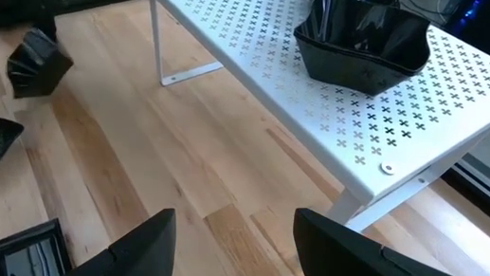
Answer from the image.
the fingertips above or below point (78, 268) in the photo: above
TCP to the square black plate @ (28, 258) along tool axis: 132mm
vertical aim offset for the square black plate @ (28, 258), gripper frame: 118mm down
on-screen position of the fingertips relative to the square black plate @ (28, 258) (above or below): above
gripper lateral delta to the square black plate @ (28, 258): 174mm to the left
